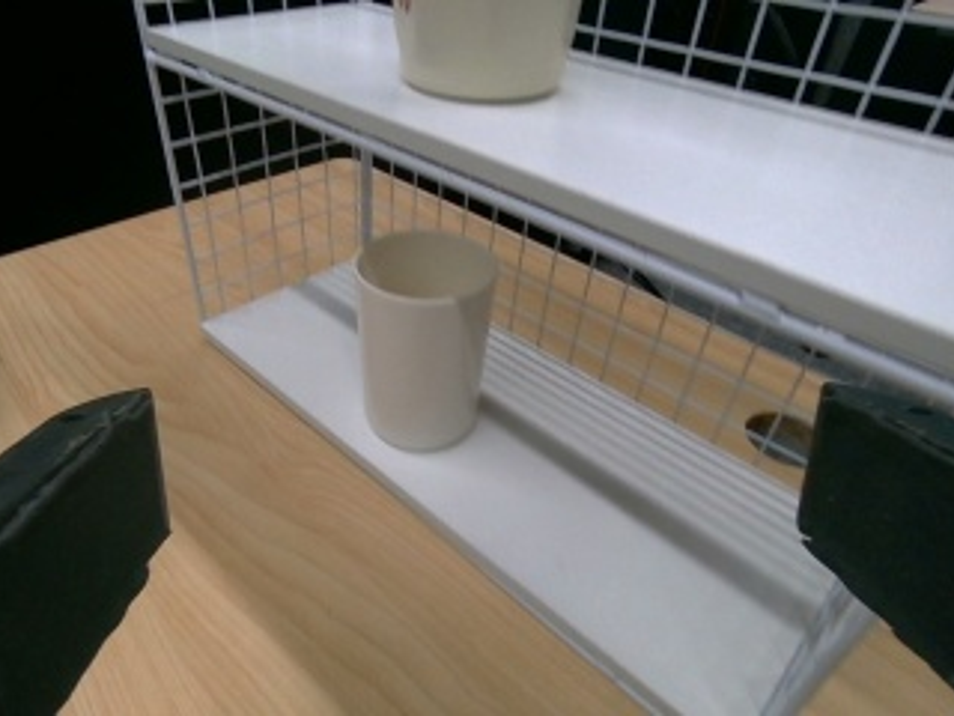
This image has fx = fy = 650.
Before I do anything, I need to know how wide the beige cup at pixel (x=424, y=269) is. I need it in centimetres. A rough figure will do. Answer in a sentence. The beige cup at pixel (x=424, y=269) is roughly 6 centimetres across.
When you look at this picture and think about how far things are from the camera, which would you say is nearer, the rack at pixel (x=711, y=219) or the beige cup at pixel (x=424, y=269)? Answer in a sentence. Of the rack at pixel (x=711, y=219) and the beige cup at pixel (x=424, y=269), the one in front from the camera's view is the rack.
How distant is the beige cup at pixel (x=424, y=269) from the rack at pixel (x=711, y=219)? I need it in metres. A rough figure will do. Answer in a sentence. Measured point to point, the rack at pixel (x=711, y=219) and the beige cup at pixel (x=424, y=269) are 0.19 metres apart.
